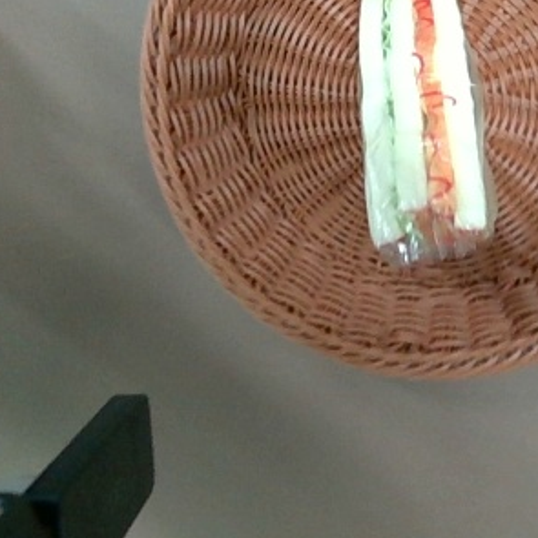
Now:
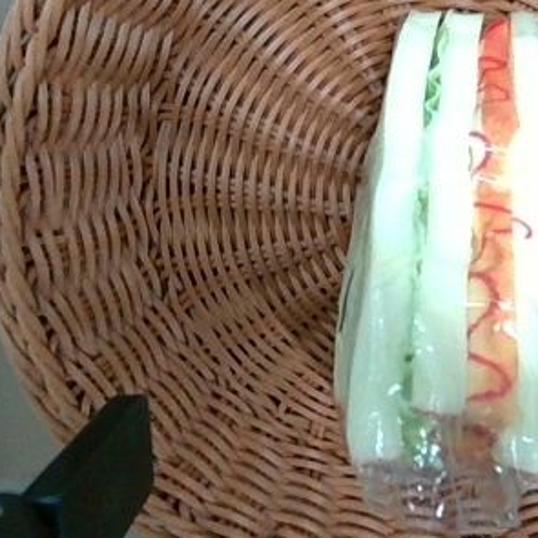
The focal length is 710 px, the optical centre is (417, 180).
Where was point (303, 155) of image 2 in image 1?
[336, 101]
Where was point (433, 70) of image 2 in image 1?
[384, 22]
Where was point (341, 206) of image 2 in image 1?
hidden
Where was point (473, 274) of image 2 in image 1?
[425, 135]
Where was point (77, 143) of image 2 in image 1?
[202, 138]
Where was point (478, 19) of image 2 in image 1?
out of view
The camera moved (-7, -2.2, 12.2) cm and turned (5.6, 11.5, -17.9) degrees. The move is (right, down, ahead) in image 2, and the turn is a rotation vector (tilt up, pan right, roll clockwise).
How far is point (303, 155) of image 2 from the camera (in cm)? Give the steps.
Same point in image 1: (336, 101)
Lens distortion: small
Corrected for the turn = (336, 101) rotated by (-5.6, -11.5, 17.9) degrees = (209, 124)
Parallax in x = 209 − 303 = -94 px
Pixels from centre = 209 − 417 = -208 px
Depth = (focal length × move right − pixels from centre × move ahead) ÷ parallax = (710 × (-7) − (-208) × 12.2) ÷ (-94) = (-4970 − (-2537.6)) ÷ (-94) = -2432.4 ÷ (-94) = 25.9 cm
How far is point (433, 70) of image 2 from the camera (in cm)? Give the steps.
Same point in image 1: (384, 22)
Lens distortion: small
Corrected for the turn = (384, 22) rotated by (-5.6, -11.5, 17.9) degrees = (282, 65)
Parallax in x = 282 − 433 = -151 px
Pixels from centre = 282 − 417 = -135 px
Depth = (focal length × move right − pixels from centre × move ahead) ÷ parallax = (710 × (-7) − (-135) × 12.2) ÷ (-151) = (-4970 − (-1647)) ÷ (-151) = -3323 ÷ (-151) = 22.0 cm
